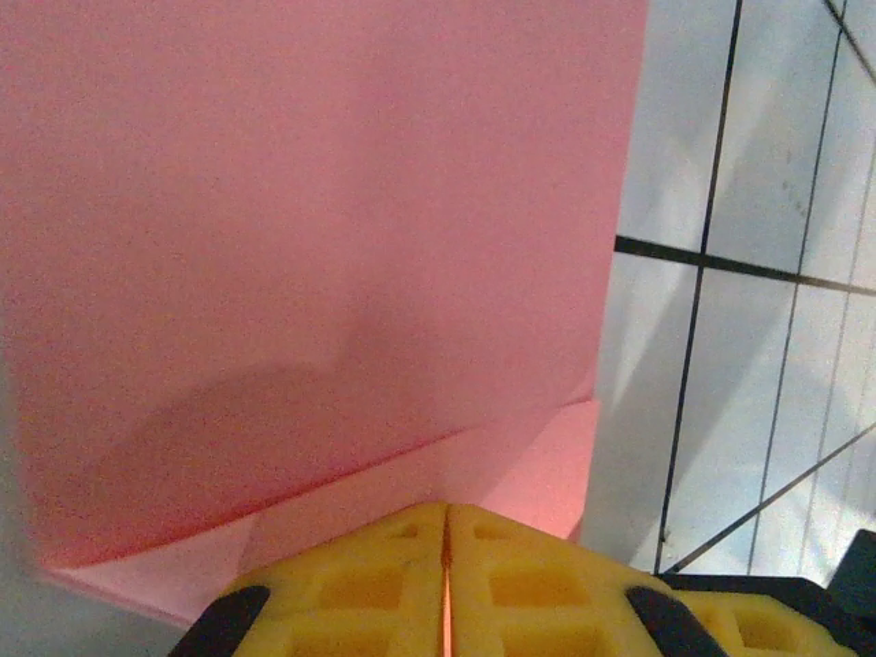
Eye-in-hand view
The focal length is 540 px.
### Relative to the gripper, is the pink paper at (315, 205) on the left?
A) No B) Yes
B) Yes

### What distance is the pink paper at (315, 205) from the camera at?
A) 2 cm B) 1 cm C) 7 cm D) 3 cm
C) 7 cm

